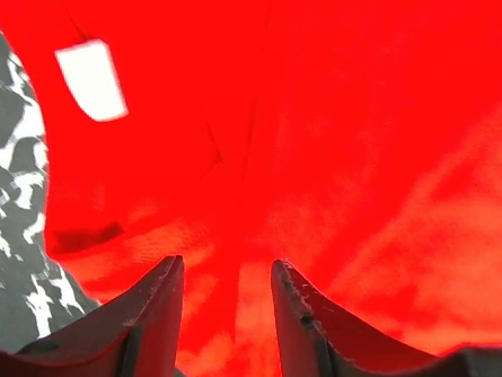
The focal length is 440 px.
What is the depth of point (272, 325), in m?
0.227
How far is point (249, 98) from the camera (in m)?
0.169
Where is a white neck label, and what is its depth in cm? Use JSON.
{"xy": [90, 79], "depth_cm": 16.0}
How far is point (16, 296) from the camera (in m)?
0.219
